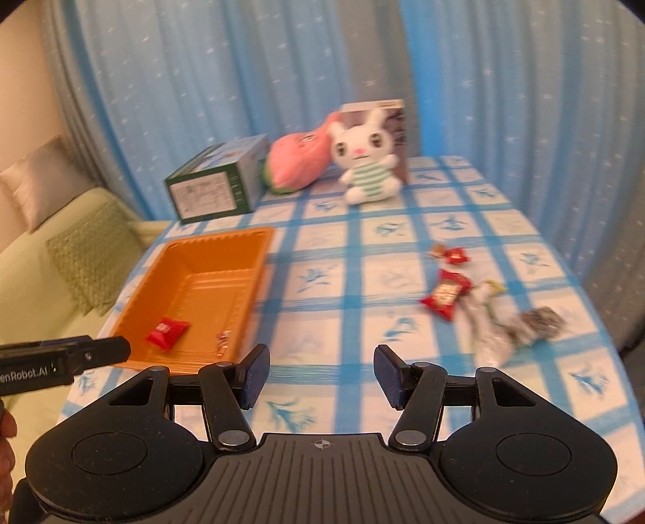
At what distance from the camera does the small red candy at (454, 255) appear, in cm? around 41.9cm
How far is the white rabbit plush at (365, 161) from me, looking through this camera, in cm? around 55.1cm
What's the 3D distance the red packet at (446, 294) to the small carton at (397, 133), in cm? around 39.3cm
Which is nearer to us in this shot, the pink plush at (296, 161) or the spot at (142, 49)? the pink plush at (296, 161)
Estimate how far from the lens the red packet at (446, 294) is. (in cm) around 35.3cm
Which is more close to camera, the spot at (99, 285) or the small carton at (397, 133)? the small carton at (397, 133)
